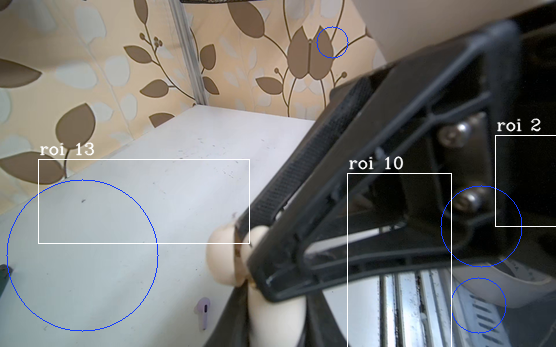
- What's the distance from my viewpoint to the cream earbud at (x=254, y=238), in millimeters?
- 63 mm
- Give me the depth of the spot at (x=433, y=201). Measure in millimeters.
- 64 mm
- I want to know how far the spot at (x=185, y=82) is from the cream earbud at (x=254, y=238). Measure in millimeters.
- 879 mm
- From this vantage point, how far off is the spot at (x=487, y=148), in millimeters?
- 53 mm
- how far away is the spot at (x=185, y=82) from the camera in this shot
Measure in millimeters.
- 777 mm
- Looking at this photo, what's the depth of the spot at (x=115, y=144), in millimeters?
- 588 mm
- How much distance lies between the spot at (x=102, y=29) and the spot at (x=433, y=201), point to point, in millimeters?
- 773 mm
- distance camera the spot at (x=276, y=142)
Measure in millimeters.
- 560 mm
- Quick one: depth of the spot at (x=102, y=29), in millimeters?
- 511 mm
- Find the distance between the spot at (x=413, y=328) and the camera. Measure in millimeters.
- 230 mm
